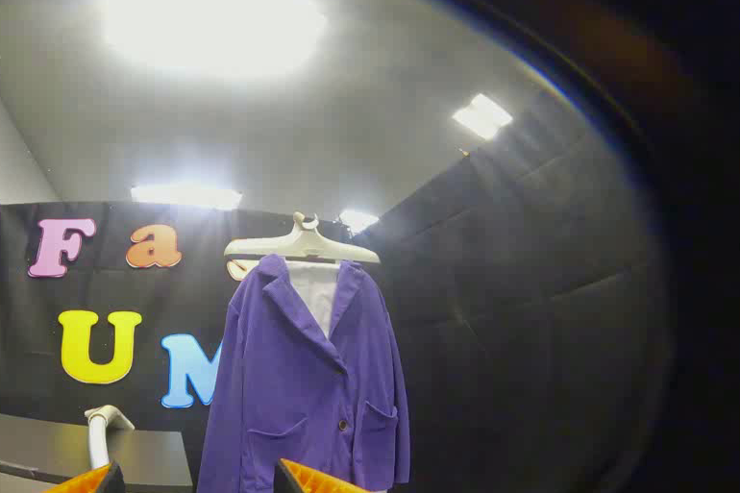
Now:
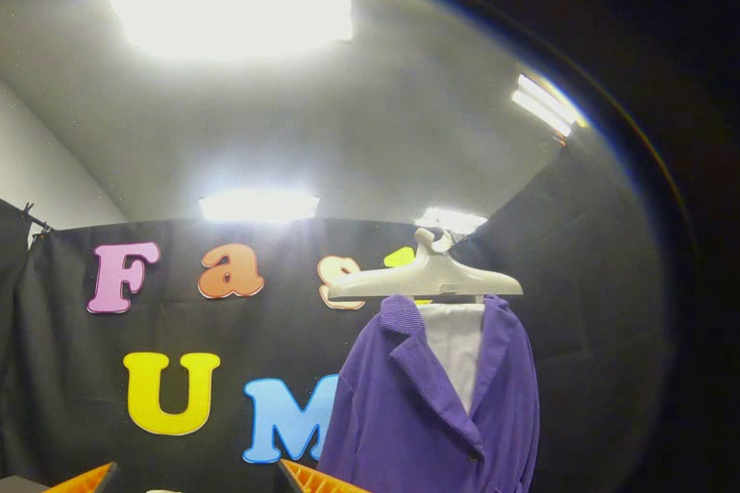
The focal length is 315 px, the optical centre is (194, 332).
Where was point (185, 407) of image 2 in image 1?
[111, 358]
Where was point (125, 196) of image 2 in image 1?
[62, 178]
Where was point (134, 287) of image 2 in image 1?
[71, 256]
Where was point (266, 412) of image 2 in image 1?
[180, 363]
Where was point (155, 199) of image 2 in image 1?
[91, 183]
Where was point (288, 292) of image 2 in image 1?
[201, 265]
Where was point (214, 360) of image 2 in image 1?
[137, 318]
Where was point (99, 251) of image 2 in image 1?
[42, 224]
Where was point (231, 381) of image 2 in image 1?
[150, 335]
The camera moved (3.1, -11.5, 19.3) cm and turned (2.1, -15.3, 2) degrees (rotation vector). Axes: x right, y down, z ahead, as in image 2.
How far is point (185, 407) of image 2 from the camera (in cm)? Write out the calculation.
Match in image 1: (111, 358)
Lens distortion: too large to triangulate
Depth by eye: about 95.9 cm
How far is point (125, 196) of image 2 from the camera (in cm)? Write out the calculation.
Match in image 1: (62, 178)
Lens distortion: too large to triangulate
Depth by eye: about 274.7 cm
